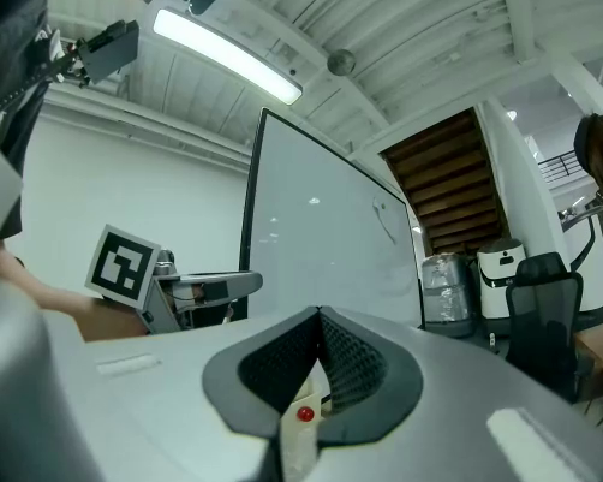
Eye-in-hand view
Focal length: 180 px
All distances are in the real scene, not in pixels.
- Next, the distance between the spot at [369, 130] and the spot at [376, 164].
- 0.454 m
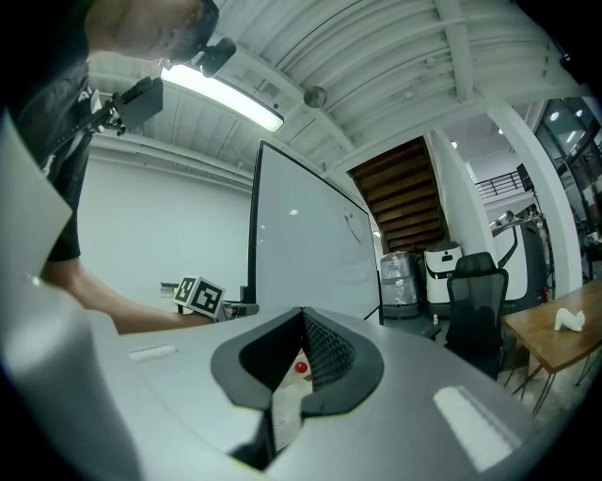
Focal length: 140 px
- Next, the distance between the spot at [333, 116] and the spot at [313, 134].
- 0.349 m
